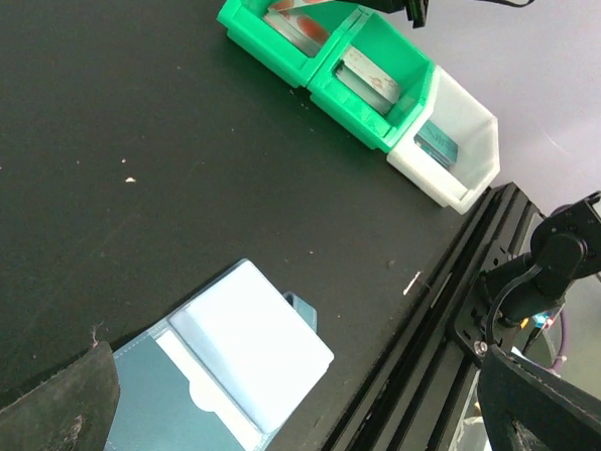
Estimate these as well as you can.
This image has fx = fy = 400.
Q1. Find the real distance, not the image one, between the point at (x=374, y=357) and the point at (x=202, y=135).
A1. 245 millimeters

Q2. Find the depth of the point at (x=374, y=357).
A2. 329 millimeters

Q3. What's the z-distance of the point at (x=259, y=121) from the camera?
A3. 410 millimeters

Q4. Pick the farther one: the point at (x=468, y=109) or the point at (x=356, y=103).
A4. The point at (x=468, y=109)

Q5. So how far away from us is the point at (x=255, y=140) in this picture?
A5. 390 millimeters

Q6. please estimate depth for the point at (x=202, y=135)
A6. 357 millimeters

